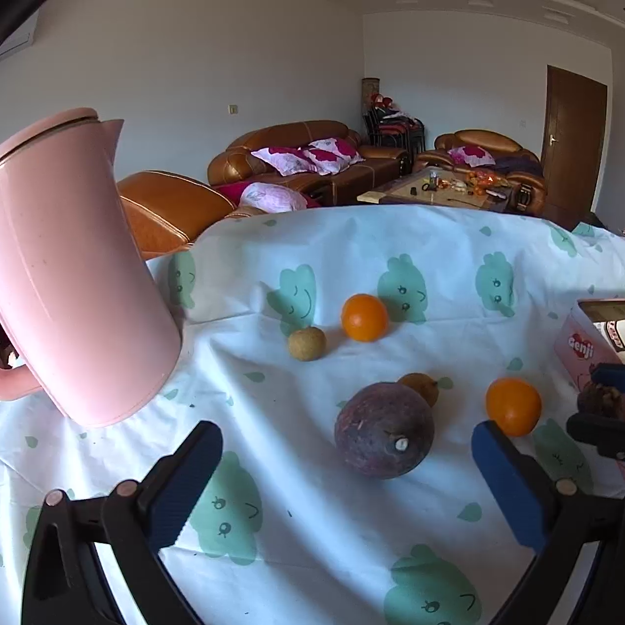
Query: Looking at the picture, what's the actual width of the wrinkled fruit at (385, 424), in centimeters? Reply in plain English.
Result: The wrinkled fruit at (385, 424) measures 4.8 centimetres across.
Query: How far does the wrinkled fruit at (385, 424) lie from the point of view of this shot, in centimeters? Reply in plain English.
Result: In this image, the depth of the wrinkled fruit at (385, 424) is roughly 13.0 centimetres.
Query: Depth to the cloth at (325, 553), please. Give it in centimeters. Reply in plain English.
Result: The picture puts the cloth at (325, 553) at a depth of 11.9 centimetres.
